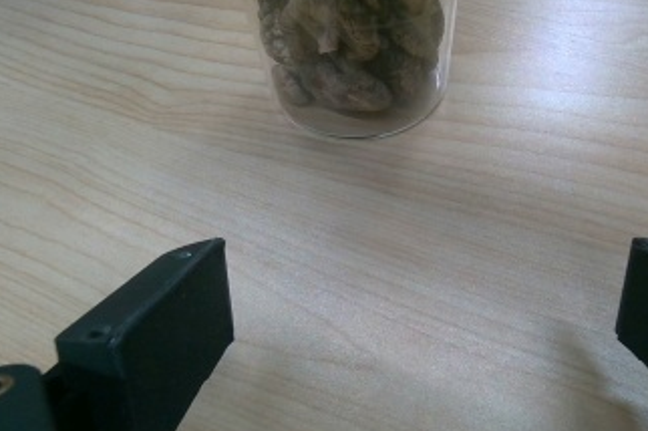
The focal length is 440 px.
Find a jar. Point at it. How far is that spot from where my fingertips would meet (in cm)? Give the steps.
Where the fingertips would meet: at (422, 252), depth ≈ 11.2 cm
Jar: at (357, 41), depth ≈ 11.8 cm
Ahead = object depth − fingertip depth = 11.8 − 11.2 = 0.6 cm
Right of the fingertips ≈ -1.7 cm
Down from the fingertips ≈ -5.7 cm
Total distance = √(ahead² + right² + down²) = √(0.6² + (-1.7)² + (-5.7)²) = 6.0 cm
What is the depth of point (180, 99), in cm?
15.9
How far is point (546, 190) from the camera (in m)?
0.13
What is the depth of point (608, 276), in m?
0.12
